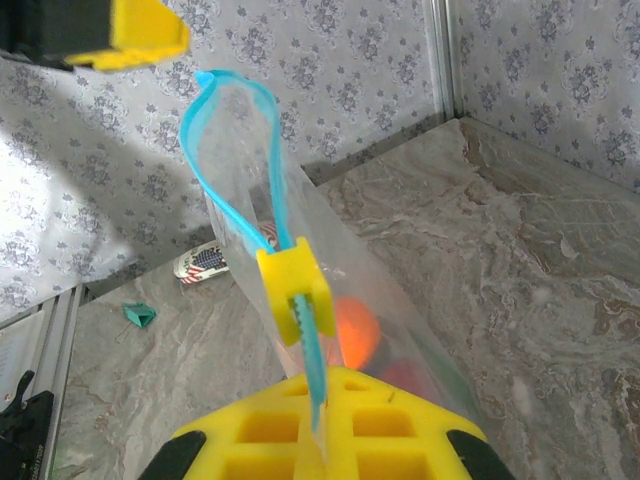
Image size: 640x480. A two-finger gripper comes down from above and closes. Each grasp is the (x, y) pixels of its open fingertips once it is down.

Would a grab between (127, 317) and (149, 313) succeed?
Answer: No

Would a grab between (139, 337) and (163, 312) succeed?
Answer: No

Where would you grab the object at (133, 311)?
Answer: [[124, 325], [148, 302]]

